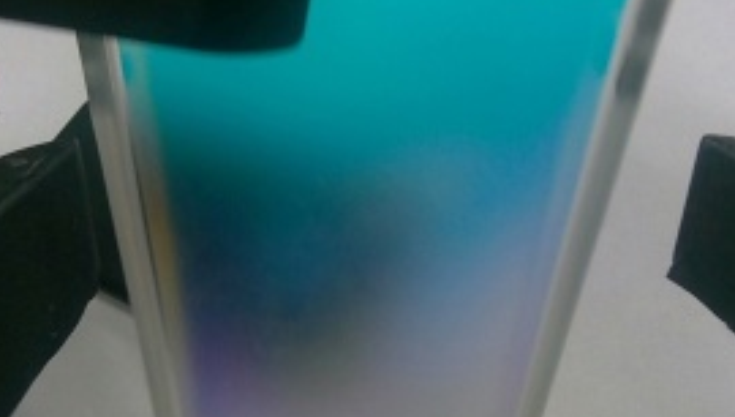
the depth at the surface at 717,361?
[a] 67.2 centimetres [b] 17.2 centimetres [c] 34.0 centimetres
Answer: b
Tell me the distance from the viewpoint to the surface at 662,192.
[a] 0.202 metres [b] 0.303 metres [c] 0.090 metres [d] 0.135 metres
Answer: a
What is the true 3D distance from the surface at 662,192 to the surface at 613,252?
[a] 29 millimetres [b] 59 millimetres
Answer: a
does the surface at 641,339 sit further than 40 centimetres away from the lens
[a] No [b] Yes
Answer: a
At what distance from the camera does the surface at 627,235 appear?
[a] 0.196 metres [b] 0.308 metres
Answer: a
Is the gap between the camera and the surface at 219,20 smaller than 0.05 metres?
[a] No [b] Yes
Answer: a
